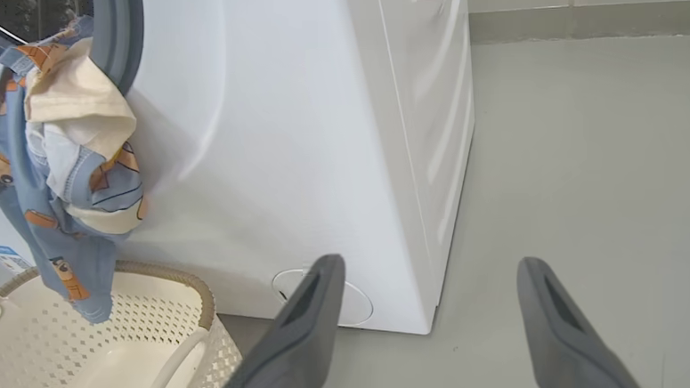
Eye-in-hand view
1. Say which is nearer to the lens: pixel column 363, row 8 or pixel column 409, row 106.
pixel column 363, row 8
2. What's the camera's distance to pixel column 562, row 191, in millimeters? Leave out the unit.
552
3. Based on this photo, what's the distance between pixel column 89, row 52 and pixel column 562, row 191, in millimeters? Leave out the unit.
528
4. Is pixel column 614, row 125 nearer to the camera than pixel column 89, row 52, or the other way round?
pixel column 89, row 52
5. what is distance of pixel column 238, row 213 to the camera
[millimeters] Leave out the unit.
379
